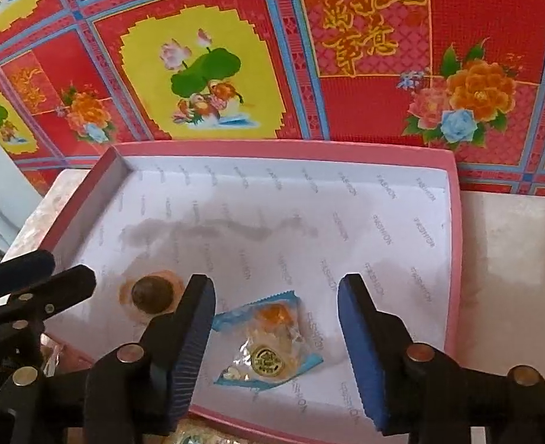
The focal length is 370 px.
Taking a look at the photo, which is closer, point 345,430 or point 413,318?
point 345,430

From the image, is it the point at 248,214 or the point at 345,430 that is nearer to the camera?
the point at 345,430

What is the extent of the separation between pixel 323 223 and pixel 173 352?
0.532 ft

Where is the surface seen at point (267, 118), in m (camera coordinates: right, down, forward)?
(-0.004, -0.068, 0.235)

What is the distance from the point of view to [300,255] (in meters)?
0.221

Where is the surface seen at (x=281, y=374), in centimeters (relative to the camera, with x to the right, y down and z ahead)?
(0.4, 7.0, 15.7)

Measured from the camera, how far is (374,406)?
72 mm

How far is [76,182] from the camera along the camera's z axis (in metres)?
0.340

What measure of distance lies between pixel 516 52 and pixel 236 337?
0.214 meters

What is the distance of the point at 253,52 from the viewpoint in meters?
0.195

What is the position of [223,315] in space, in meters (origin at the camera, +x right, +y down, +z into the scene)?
(-0.028, 0.054, 0.206)

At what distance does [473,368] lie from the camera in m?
0.154

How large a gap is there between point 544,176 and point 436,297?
11.6 cm

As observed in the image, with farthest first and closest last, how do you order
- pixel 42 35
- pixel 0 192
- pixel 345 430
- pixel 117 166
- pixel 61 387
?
1. pixel 0 192
2. pixel 117 166
3. pixel 42 35
4. pixel 345 430
5. pixel 61 387

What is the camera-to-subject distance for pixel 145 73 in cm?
22.9

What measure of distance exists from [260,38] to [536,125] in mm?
171

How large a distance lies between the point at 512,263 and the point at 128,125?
0.300 metres

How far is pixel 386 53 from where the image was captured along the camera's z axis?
171 millimetres

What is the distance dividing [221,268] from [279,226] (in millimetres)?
46

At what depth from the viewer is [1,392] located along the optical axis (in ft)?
0.194

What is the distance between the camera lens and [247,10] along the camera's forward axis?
173 millimetres

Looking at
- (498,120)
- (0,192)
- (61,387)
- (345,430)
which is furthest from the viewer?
(0,192)

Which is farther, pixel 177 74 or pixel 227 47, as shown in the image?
pixel 177 74
